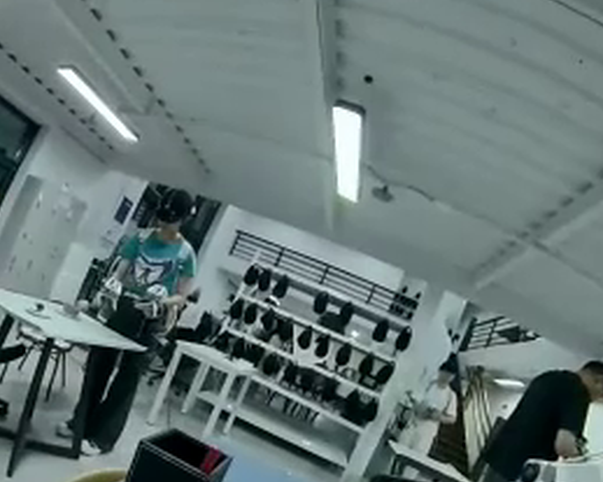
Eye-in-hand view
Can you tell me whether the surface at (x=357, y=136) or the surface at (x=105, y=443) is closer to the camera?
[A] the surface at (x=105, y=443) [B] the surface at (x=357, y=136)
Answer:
[A]
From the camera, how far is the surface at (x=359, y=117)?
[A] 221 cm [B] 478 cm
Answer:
[A]
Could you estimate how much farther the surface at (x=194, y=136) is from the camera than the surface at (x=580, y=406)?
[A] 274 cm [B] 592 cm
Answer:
[A]
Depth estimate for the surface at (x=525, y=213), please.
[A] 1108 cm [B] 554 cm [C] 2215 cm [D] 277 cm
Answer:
[D]
